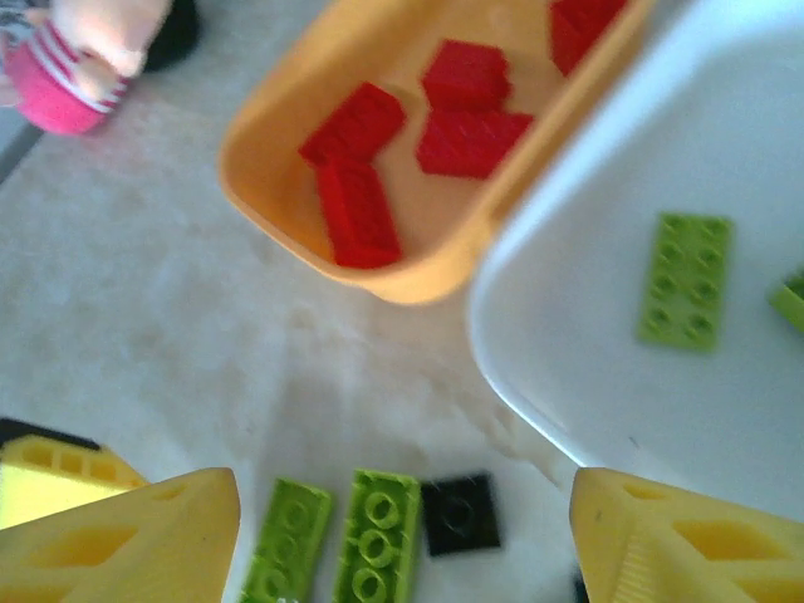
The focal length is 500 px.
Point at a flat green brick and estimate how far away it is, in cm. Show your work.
Position in the image: (684, 279)
Edge pixels: (674, 347), (698, 214)
Size in pixels = √((698 - 674)² + (347 - 214)²) = 135 px
Physical size ≈ 6.4 cm
Distance = focal length × physical size / size in pixels = 500 × 6.4 / 135 = 23.7 cm
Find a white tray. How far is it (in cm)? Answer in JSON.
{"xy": [603, 377], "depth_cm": 22.9}
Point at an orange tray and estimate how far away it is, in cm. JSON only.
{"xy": [415, 283], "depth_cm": 23.1}
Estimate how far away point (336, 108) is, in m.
0.322
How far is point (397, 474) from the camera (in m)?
0.228
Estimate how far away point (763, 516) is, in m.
0.070
